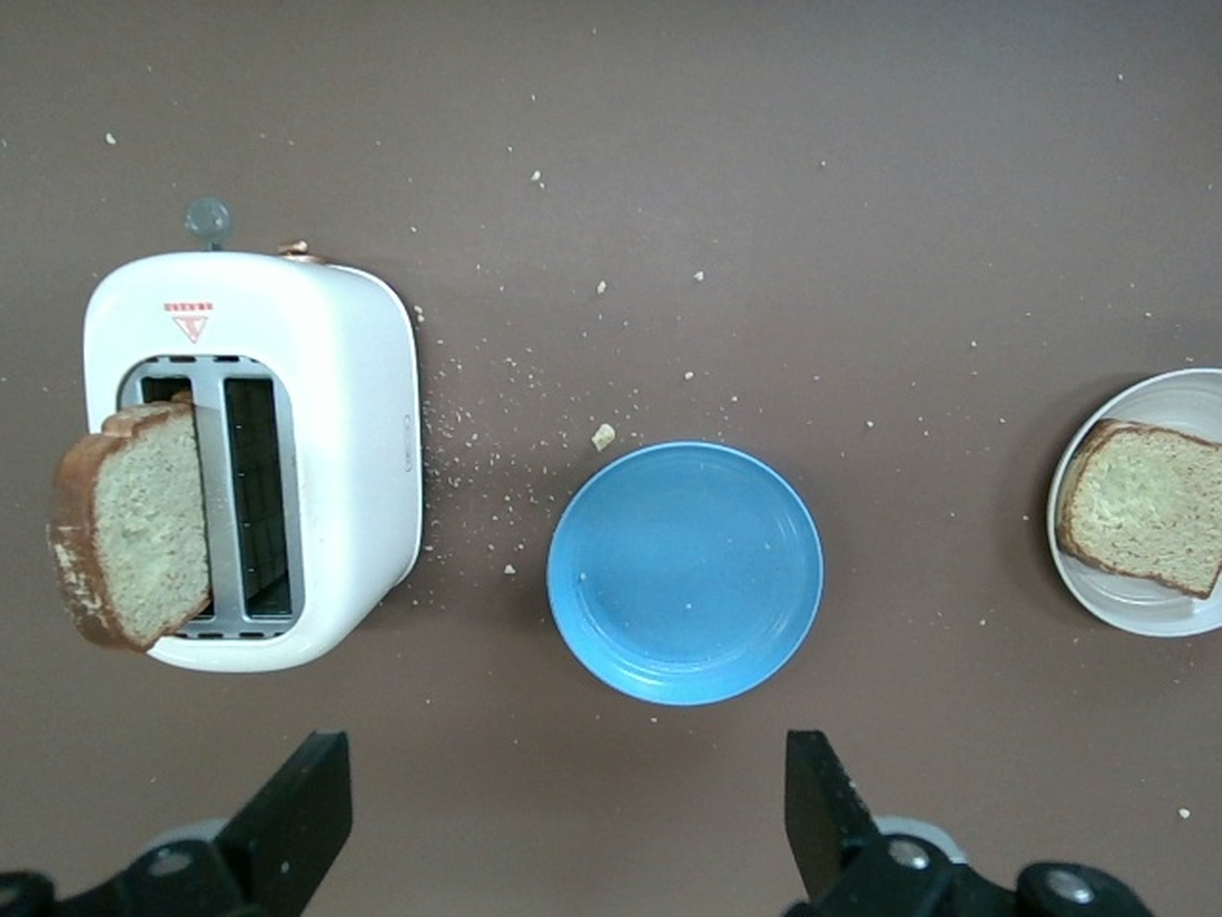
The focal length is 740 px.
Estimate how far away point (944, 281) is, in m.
0.518
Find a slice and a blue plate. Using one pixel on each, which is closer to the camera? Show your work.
Slice: at (128, 539), depth ~ 32.3 cm
Blue plate: at (684, 562), depth ~ 54.7 cm
Depths: 32.3 < 54.7
Closer: slice
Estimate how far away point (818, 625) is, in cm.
56.5
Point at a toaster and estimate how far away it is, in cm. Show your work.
Location: (291, 348)
Edges: (242, 252), (270, 669)
Span in pixels = sqrt((270 - 242)**2 + (669 - 252)**2) = 418 px
Real span ~ 21.6 cm
Distance = focal length * real span / span in pixels = 740 * 21.6 / 418 = 38.2 cm
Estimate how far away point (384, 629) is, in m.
0.562
